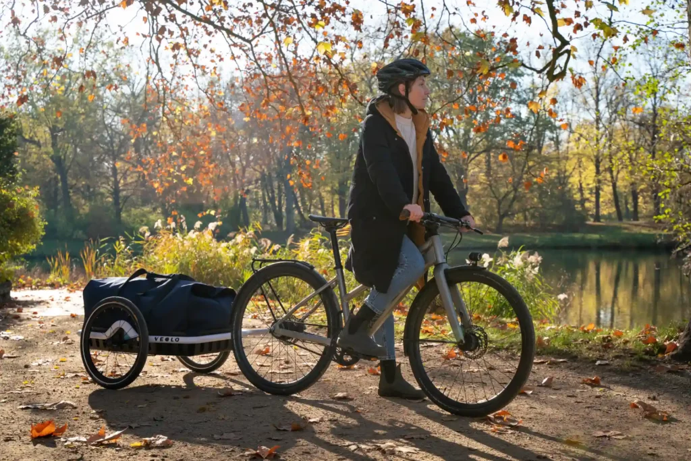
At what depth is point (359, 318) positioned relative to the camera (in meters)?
4.28

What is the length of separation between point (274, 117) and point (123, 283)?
6876 mm

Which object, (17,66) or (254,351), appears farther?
(17,66)

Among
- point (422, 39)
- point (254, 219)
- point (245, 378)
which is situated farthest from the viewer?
point (254, 219)

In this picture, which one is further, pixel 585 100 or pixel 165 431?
pixel 585 100

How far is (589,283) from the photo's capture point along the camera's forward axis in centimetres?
2198

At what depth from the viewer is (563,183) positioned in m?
47.5

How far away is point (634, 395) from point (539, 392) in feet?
1.96

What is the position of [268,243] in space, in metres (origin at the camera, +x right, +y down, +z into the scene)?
(-1.31, 0.22, 12.68)

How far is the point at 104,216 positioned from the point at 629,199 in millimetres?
39963

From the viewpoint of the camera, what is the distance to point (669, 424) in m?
4.11

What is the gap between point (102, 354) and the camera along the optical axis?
6.09 m

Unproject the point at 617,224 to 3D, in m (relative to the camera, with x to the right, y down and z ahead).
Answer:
(16.63, -0.37, 45.44)

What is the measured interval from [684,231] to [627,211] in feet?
179

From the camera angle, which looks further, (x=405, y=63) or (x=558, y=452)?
(x=405, y=63)

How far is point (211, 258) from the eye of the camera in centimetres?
1247

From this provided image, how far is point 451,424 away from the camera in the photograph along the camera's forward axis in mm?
3973

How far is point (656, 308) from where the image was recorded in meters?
16.1

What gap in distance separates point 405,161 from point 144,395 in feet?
7.24

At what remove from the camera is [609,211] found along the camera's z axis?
6228 centimetres

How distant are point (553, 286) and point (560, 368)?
14.4m

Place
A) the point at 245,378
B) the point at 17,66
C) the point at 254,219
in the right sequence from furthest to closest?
the point at 254,219 → the point at 17,66 → the point at 245,378

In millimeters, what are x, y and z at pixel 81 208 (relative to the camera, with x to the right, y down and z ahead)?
(-17853, -1459, 50156)
